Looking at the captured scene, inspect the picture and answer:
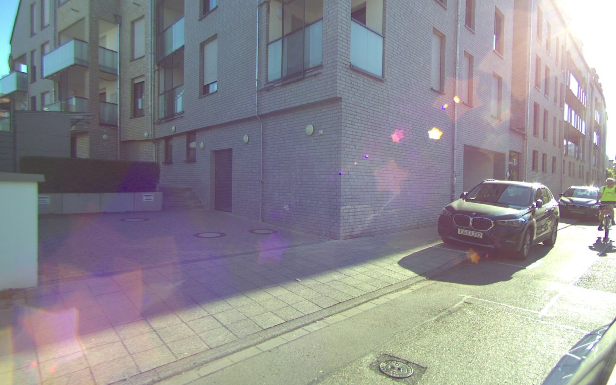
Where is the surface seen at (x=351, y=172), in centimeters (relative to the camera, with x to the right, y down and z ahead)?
(106, -48, 821)

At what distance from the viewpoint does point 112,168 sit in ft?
36.0

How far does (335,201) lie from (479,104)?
9.71 m

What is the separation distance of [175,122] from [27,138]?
5.05 meters

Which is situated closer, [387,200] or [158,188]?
[387,200]

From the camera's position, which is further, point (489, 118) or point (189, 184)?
point (489, 118)

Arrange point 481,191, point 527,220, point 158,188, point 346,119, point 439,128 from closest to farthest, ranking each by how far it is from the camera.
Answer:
1. point 527,220
2. point 346,119
3. point 481,191
4. point 439,128
5. point 158,188

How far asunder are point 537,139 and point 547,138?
100 inches

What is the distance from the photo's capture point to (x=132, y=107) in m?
17.6

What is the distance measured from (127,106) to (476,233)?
17638 mm

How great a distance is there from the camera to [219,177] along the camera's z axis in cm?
1267

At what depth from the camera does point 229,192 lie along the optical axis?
39.8ft

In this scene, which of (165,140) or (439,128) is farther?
(165,140)

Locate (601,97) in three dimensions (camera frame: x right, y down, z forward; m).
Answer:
(38.54, -11.99, 43.69)

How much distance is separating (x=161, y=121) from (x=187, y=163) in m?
3.08

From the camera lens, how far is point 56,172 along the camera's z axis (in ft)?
32.9

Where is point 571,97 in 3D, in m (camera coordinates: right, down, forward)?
(25.69, -8.97, 32.50)

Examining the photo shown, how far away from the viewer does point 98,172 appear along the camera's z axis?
10746 millimetres

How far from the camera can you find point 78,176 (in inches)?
410

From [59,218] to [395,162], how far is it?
927 cm

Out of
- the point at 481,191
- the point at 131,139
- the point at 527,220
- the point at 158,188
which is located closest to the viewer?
the point at 527,220

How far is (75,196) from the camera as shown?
10.2 m

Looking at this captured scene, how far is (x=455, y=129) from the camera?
12.2 m
